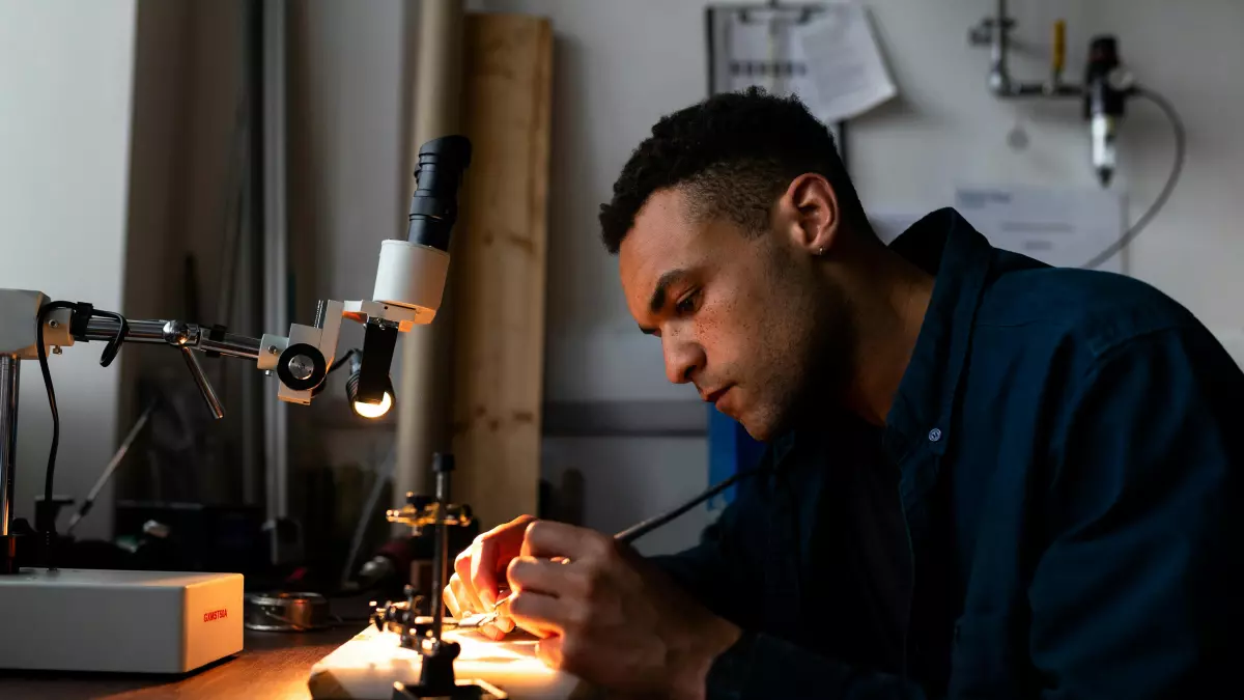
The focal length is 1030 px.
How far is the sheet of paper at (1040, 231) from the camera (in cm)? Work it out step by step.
Endpoints: (953, 206), (1126, 213)
Real size ≈ 38.0 cm
Apparent size = √((1126 - 953)² + (213 - 206)²) = 173 px
Distance = focal length × real size / apparent size = 1030 × 38.0 / 173 = 226.2 cm
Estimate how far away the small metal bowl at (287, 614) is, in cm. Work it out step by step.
Endpoints: (244, 611), (329, 611)
Real size ≈ 10.3 cm
Apparent size = 329 - 244 = 85 px
Distance = focal length × real size / apparent size = 1030 × 10.3 / 85 = 124.8 cm
